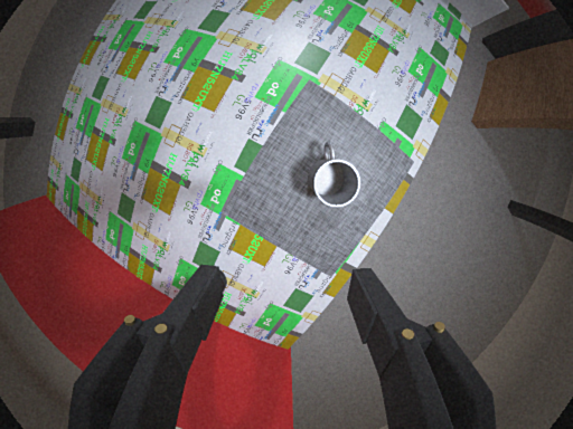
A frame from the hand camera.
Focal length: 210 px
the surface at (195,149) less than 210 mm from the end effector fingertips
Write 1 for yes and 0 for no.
0
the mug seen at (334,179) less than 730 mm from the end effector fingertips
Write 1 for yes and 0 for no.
1
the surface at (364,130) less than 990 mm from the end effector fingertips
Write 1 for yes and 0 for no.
1
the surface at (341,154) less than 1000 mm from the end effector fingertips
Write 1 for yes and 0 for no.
1
